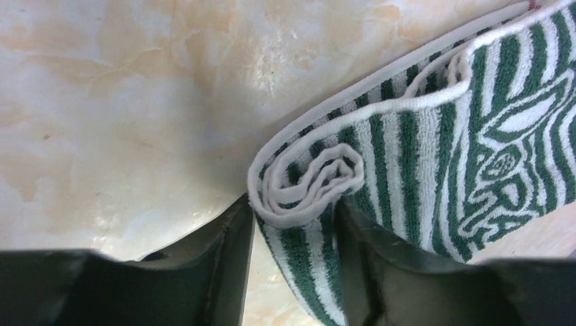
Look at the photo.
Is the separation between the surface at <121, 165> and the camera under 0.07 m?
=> No
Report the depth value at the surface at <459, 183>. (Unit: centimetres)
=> 18.6 cm
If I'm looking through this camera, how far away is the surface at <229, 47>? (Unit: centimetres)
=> 11.1 cm
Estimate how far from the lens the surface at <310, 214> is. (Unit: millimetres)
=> 128 mm
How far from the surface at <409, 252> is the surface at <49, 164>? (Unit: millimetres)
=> 125 mm
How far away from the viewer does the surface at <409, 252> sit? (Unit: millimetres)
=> 77 mm
